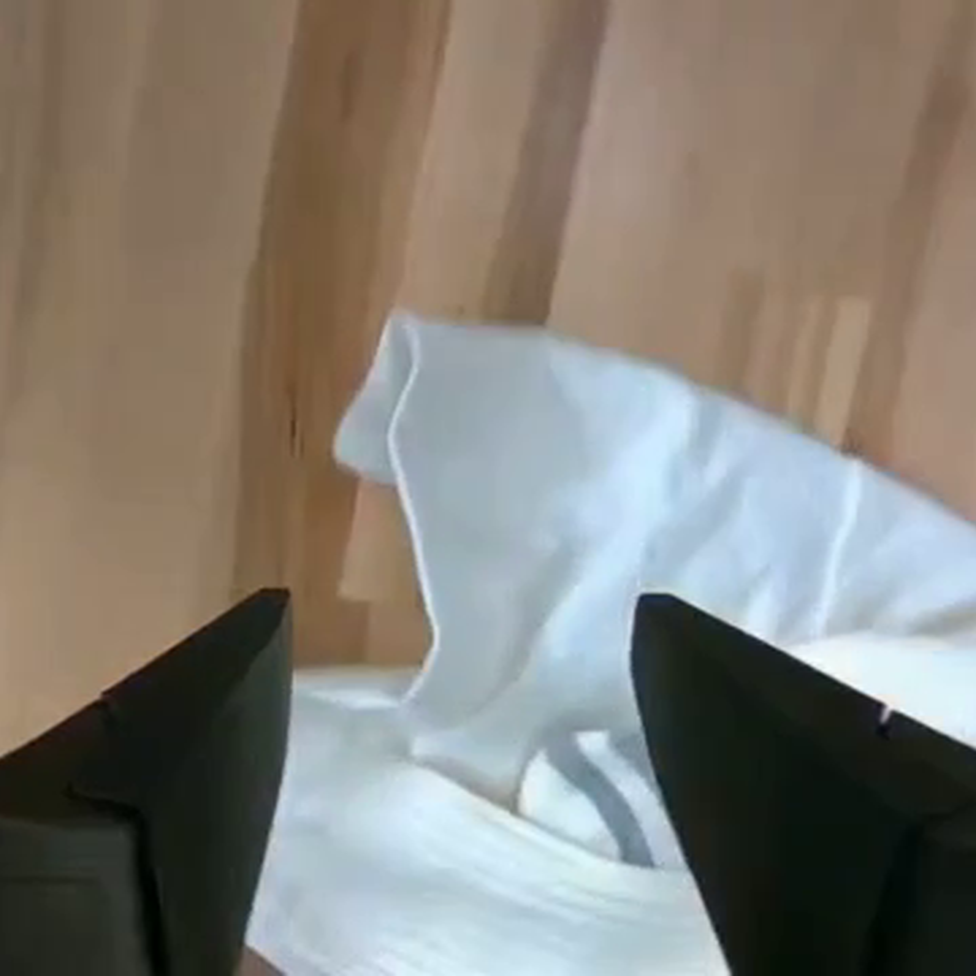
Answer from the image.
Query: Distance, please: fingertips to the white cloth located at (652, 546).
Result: 155 mm
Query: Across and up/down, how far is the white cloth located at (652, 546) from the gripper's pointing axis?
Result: right: 65 mm; down: 44 mm
